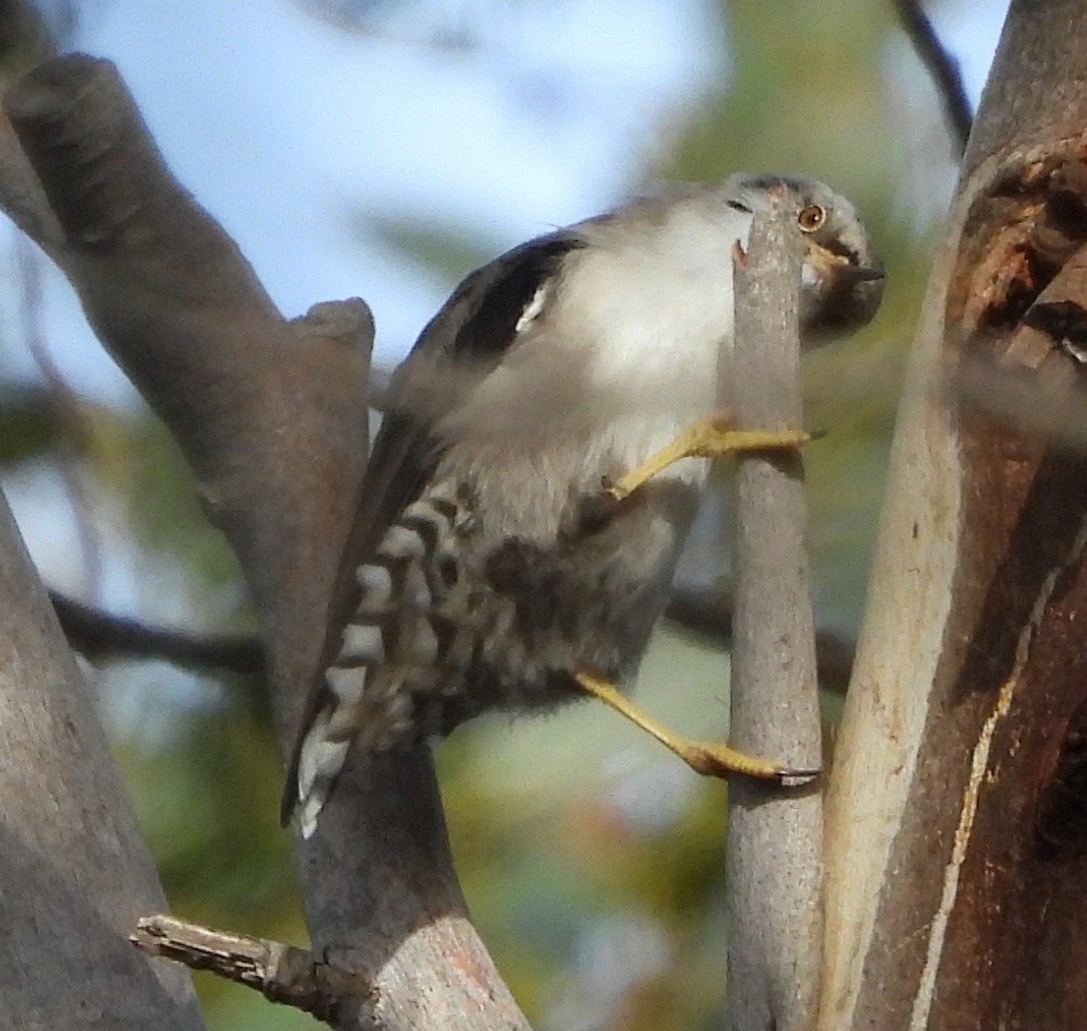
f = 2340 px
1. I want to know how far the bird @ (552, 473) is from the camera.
27.0 cm.
